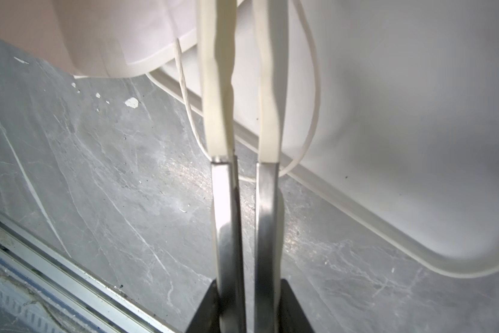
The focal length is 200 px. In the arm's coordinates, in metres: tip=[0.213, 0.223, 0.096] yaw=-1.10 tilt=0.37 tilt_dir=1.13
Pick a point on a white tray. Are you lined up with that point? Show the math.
White tray: at (414, 125)
Spot straight below the gripper: (246, 289)
Offset right in the image ≈ 0.098 m
Offset up in the image ≈ 0.073 m
Image right, in the arm's axes = (cos(yaw), sin(yaw)) = (cos(-1.10), sin(-1.10)) = (0.454, -0.891)
Image up, in the arm's axes = (-sin(yaw), cos(yaw)) = (0.891, 0.454)
Move = offset right · image right + offset up · image up = 0.098 · (0.454, -0.891) + 0.073 · (0.891, 0.454) = (0.110, -0.054) m
Goal = tip + move = (0.213, 0.223) + (0.110, -0.054) = (0.323, 0.169) m
Distance to move = √(0.110² + (-0.054)²) = 0.123 m
Lined up (within 0.02 m)? 0.123 ≥ 0.02, so no
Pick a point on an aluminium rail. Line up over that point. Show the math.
Aluminium rail: at (40, 265)
Spot straight below the gripper: (246, 289)
Offset right in the image ≈ -0.278 m
Offset up in the image ≈ -0.079 m (measured in the arm's xy plane; from this camera angle, the point appears above the landing spot)
Image right, in the arm's axes = (cos(yaw), sin(yaw)) = (cos(-1.10), sin(-1.10)) = (0.454, -0.891)
Image up, in the arm's axes = (-sin(yaw), cos(yaw)) = (0.891, 0.454)
Move = offset right · image right + offset up · image up = -0.278 · (0.454, -0.891) + (-0.079) · (0.891, 0.454) = (-0.197, 0.212) m
Goal = tip + move = (0.213, 0.223) + (-0.197, 0.212) = (0.016, 0.435) m
Distance to move = √((-0.197)² + 0.212²) = 0.289 m
Lined up before the move (within 0.02 m)? 0.289 ≥ 0.02, so no
